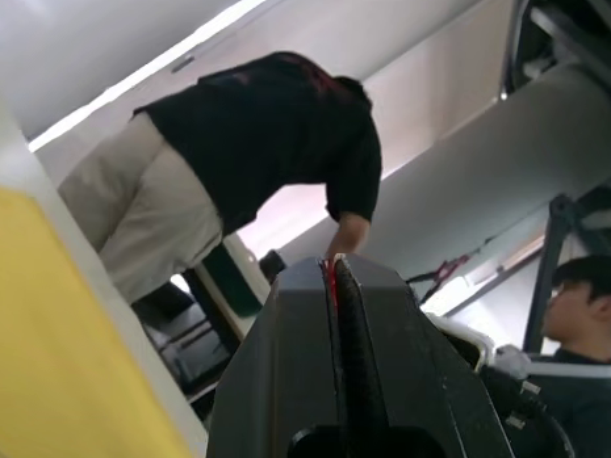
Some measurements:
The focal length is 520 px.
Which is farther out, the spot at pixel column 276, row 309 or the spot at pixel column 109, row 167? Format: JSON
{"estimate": "spot at pixel column 109, row 167"}
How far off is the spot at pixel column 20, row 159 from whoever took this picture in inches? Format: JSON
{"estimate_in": 28.6}
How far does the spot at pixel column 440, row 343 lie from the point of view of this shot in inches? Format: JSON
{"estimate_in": 2.9}
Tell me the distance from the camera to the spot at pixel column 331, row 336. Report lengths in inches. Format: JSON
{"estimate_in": 2.8}
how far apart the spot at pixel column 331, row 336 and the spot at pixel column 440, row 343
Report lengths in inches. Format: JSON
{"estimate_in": 0.6}
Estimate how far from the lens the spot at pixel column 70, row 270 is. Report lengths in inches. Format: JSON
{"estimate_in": 24.5}
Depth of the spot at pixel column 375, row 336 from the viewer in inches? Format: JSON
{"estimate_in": 2.8}
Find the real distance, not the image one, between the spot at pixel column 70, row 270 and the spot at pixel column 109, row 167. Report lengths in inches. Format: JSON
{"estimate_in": 18.6}
